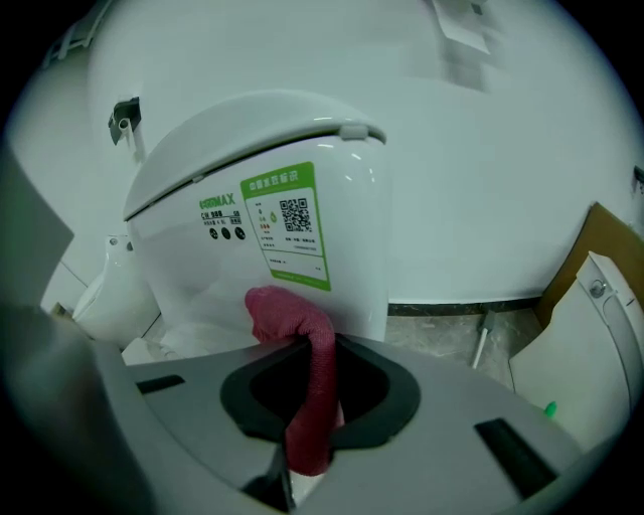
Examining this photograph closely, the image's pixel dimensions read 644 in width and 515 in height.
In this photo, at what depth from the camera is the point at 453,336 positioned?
1.508 feet

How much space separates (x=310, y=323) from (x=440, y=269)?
0.483 metres

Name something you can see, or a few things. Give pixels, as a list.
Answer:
- green label [287,222]
- cloth [293,320]

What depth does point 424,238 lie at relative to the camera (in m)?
0.364

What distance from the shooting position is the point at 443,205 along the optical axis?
0.302 m

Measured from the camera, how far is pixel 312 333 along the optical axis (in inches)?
3.70

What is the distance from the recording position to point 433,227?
1.117 feet

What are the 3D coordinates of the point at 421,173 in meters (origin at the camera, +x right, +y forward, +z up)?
(0.216, 0.277, 0.189)

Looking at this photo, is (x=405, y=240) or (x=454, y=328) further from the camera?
(x=454, y=328)

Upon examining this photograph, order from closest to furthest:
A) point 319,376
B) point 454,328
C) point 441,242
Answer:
point 319,376 → point 441,242 → point 454,328

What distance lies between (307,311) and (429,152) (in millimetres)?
384

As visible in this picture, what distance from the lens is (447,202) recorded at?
0.296m

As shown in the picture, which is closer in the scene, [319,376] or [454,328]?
[319,376]

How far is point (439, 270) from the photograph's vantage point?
0.408 metres

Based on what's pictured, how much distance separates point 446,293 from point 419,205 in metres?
0.357

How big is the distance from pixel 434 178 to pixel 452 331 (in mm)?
586

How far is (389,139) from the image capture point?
0.833ft

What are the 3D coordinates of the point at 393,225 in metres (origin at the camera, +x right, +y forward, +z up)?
(0.180, 0.364, 0.084)
